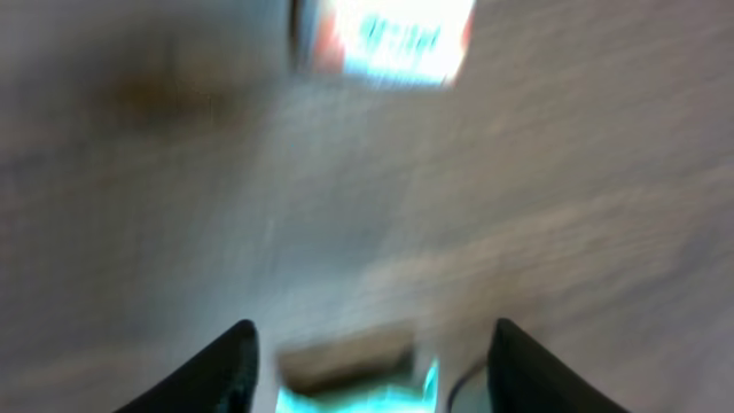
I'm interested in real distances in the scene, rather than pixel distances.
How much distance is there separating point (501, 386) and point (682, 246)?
0.828 ft

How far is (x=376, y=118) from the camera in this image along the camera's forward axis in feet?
0.493

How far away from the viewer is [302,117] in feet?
0.463

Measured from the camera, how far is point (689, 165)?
0.717 ft

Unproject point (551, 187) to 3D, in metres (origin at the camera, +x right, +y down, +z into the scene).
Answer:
(0.094, -0.010, 0.191)

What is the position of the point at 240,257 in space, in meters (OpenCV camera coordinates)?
(-0.052, 0.020, 0.153)

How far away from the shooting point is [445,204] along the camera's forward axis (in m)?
0.175

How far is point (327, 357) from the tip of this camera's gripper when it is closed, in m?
0.100

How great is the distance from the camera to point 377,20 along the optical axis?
0.111 metres

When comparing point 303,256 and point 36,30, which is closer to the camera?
point 36,30

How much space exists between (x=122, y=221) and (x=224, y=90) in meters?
0.061

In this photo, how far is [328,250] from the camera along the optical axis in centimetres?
16.5

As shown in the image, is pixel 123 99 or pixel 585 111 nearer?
pixel 123 99

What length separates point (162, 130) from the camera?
128 millimetres

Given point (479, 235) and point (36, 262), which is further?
point (479, 235)

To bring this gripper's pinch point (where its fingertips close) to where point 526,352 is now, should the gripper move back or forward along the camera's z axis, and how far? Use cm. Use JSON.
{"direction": "back", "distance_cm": 2.3}

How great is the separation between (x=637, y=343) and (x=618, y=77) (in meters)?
0.200

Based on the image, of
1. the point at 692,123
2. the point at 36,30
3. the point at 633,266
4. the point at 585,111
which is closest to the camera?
the point at 36,30

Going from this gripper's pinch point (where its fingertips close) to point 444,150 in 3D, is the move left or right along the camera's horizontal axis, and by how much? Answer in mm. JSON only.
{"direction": "right", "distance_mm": 35}

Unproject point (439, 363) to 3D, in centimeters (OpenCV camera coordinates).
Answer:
(4.1, 8.9, 21.2)

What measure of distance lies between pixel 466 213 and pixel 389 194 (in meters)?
0.042

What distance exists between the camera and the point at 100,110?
0.121 meters

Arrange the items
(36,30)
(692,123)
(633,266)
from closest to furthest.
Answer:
(36,30), (692,123), (633,266)

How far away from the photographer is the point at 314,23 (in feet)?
0.356

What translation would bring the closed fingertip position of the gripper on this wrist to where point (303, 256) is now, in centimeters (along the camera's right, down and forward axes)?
(-2.7, -1.3, 6.6)

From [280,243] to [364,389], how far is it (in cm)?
10.0

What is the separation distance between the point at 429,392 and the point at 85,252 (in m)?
0.184
